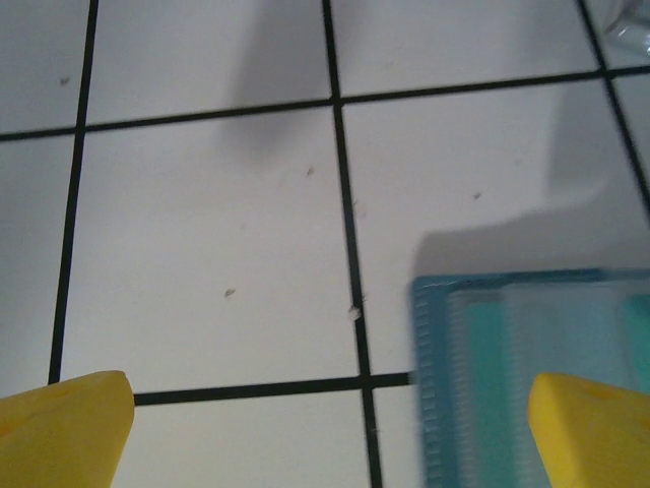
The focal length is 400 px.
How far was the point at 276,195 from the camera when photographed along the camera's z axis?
141 mm

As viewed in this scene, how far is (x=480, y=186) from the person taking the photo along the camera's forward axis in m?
0.138

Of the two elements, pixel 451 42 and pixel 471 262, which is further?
pixel 451 42

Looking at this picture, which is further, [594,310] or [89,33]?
[89,33]

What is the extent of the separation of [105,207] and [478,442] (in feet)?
0.477

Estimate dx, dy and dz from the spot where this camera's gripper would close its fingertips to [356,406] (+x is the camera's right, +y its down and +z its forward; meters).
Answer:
(0.009, 0.014, 0.027)

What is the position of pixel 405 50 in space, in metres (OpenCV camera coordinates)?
(0.032, -0.076, 0.155)

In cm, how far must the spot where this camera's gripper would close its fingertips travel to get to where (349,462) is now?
3.7

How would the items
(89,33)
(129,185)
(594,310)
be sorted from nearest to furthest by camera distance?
(594,310) < (129,185) < (89,33)

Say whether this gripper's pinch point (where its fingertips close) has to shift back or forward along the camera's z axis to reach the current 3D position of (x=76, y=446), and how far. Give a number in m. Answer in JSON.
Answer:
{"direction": "back", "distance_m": 0.019}

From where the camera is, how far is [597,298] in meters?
0.125

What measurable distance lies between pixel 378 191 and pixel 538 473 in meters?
0.097

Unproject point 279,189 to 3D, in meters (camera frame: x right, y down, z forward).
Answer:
(-0.015, -0.020, 0.142)

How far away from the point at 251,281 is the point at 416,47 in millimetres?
110

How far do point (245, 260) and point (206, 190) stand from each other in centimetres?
3.0

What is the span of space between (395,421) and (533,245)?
7.2cm

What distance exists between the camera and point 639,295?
0.124 metres

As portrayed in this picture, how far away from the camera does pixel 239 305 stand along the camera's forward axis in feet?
0.431

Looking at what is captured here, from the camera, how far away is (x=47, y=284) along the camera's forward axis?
5.42 inches

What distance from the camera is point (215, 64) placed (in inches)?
6.26

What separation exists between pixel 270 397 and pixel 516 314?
0.080 m

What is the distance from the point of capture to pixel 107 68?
0.531ft

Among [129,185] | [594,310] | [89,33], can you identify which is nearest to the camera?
[594,310]

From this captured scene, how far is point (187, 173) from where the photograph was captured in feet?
0.480

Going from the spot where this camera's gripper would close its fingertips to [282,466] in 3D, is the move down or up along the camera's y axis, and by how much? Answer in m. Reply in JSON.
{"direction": "down", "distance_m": 0.030}

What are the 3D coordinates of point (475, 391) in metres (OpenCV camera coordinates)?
(0.045, 0.043, 0.118)
